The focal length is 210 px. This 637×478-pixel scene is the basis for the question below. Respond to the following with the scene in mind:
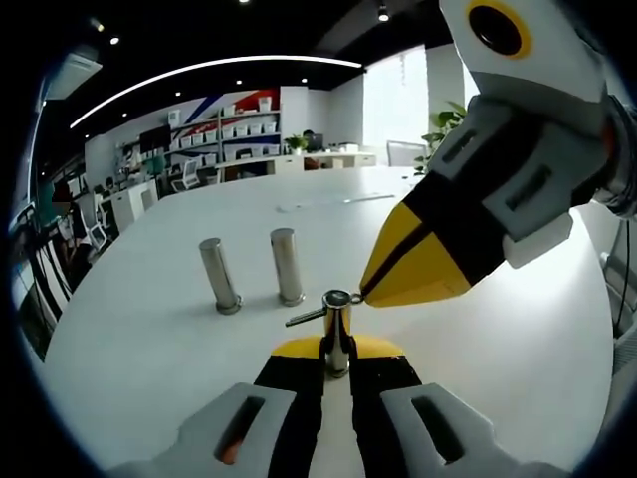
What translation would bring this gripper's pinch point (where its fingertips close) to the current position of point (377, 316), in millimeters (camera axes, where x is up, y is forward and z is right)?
(-2, 49, 34)

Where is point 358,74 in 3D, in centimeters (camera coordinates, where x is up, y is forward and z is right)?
(366.6, 346.1, 58.4)

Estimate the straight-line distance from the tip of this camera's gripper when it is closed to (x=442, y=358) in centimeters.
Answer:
7.9

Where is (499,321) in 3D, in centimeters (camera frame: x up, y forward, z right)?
(-7.1, 13.9, 15.4)

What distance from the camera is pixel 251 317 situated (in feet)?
0.531

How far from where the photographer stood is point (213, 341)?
0.439 ft

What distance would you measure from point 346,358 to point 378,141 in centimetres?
406.1

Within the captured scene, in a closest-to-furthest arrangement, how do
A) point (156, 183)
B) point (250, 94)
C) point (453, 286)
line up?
point (453, 286)
point (156, 183)
point (250, 94)

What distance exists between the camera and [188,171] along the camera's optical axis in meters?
3.307

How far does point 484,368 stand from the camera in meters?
0.102

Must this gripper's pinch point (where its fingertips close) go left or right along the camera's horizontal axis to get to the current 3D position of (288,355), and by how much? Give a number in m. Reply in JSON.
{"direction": "left", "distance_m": 0.022}

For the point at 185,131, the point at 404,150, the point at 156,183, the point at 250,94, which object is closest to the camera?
the point at 404,150

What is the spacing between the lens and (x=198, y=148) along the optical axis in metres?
3.763

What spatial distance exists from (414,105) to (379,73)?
46.78 inches

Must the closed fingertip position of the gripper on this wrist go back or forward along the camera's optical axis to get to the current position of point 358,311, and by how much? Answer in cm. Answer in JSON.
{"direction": "forward", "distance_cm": 5.5}

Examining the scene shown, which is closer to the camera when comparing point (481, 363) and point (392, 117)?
point (481, 363)

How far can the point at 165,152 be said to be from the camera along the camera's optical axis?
3.372 meters

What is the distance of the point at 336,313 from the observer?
0.093 metres

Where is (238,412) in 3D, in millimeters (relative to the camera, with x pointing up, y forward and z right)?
(-51, 43, -28)

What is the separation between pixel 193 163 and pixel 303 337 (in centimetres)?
466.9

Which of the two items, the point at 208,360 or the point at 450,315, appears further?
the point at 450,315

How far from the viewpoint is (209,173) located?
12.990ft

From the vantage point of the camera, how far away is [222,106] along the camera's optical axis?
3747mm

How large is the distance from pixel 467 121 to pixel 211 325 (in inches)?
9.07

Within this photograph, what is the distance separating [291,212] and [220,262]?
0.877 ft

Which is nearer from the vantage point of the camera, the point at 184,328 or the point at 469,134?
the point at 469,134

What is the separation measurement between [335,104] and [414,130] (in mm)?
2772
